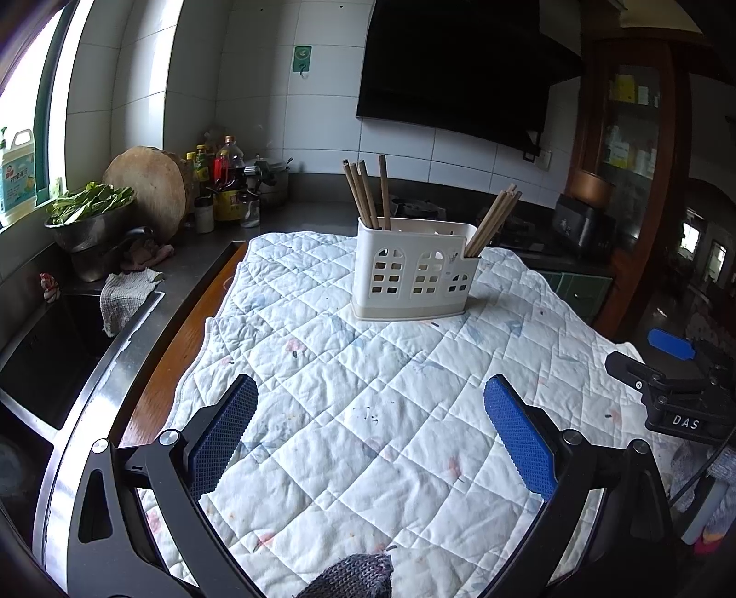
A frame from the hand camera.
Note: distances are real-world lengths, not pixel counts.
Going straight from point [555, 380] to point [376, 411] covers 27 cm.
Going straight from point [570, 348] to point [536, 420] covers 45 cm.
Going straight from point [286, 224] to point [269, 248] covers 26 cm.
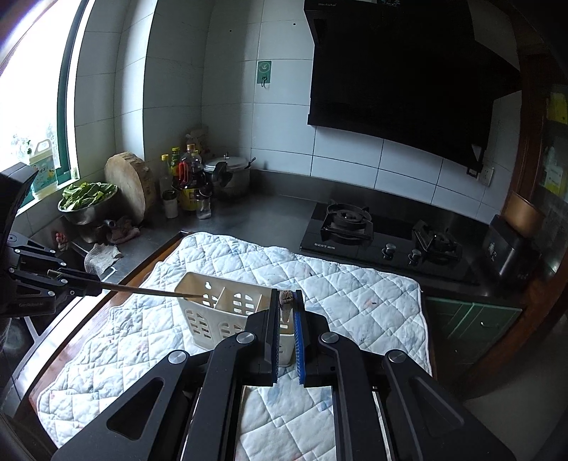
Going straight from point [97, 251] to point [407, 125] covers 132 cm.
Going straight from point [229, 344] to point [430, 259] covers 87 cm.
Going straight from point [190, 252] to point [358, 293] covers 48 cm.
